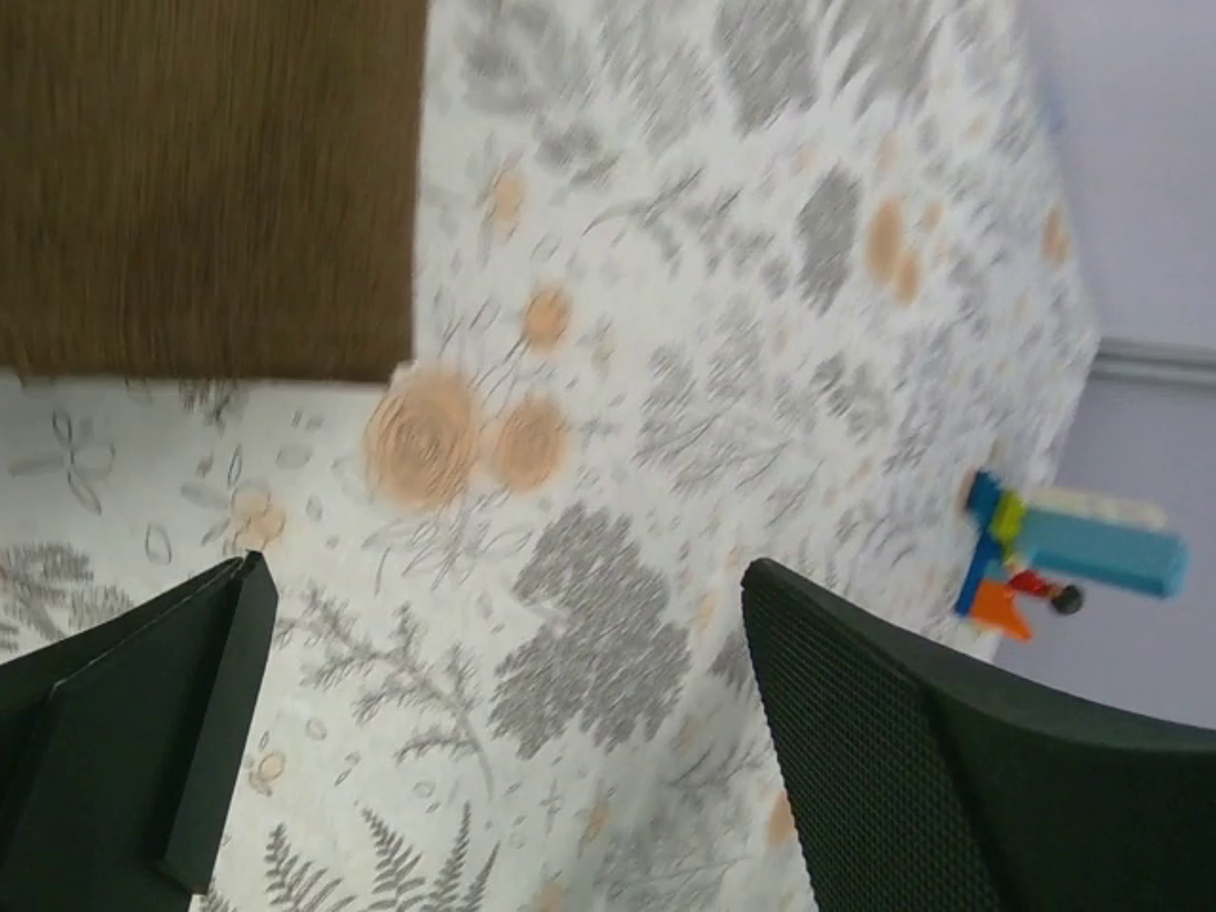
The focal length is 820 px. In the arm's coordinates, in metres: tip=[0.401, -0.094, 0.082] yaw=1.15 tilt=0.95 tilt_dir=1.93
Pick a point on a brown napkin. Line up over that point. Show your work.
Brown napkin: at (175, 137)
Going straight down, the gripper lands at: (297, 487)
Offset right in the picture ~ -0.034 m
Offset up in the picture ~ 0.074 m
Picture right, in the arm's axes = (cos(yaw), sin(yaw)) = (cos(1.15), sin(1.15)) = (0.408, 0.913)
Picture up, in the arm's axes = (-sin(yaw), cos(yaw)) = (-0.913, 0.408)
Move = offset right * picture right + offset up * picture up = -0.034 * (0.408, 0.913) + 0.074 * (-0.913, 0.408) = (-0.081, -0.001) m
New position = tip + move = (0.401, -0.094) + (-0.081, -0.001) = (0.320, -0.095) m
Length of the move = sqrt((-0.081)**2 + (-0.001)**2) = 0.081 m
Lined up before the move (within 0.02 m)? 0.081 >= 0.02, so no
